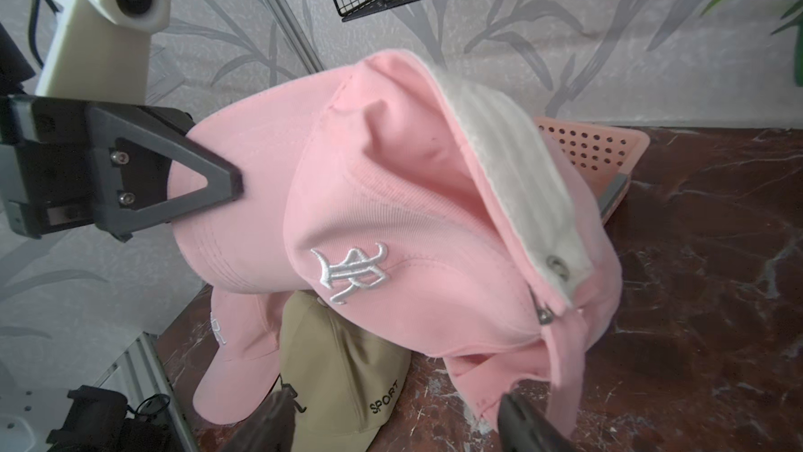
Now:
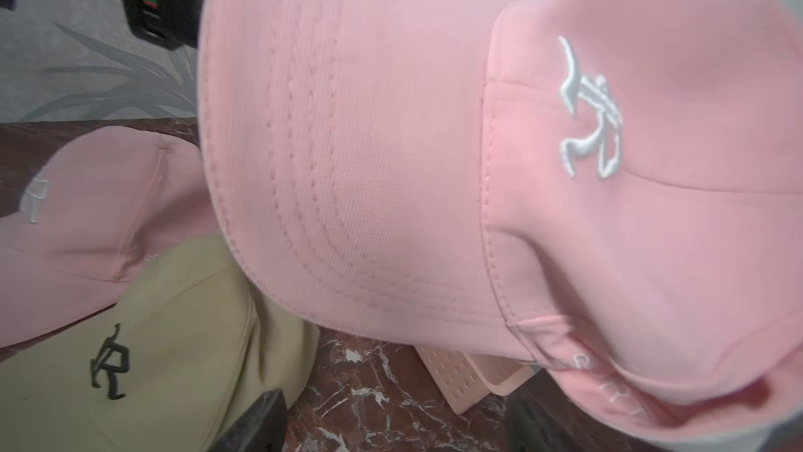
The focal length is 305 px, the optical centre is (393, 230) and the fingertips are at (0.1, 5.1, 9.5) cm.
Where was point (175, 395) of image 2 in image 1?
[326, 395]
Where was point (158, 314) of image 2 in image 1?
[290, 357]
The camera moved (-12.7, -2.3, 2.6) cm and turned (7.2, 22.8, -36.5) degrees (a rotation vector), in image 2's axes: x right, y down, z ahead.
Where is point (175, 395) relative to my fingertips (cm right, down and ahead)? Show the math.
Same point in image 1: (326, 395)
Lens distortion: small, but non-square pixels can throw off triangulation
Estimated depth ≈ 22.2 cm
Right of the camera ≈ -15.9 cm
Down from the camera ≈ 11.2 cm
From the fingertips = (right, down, depth) − fingertips = (-15.9, 11.2, 22.2) − (0.1, 5.1, 9.5) = (-16.0, 6.1, 12.7) cm
If I closed now, would that point be between the fingertips? no
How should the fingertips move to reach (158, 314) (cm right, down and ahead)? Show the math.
Same point in image 1: (290, 357)
Lens distortion: small, but non-square pixels can throw off triangulation
Estimated depth ≈ 22.3 cm
Right of the camera ≈ -17.3 cm
Down from the camera ≈ 5.8 cm
From the fingertips = (right, down, depth) − fingertips = (-17.3, 5.8, 22.3) − (0.1, 5.1, 9.5) = (-17.4, 0.7, 12.8) cm
If I closed now, would that point be between the fingertips? no
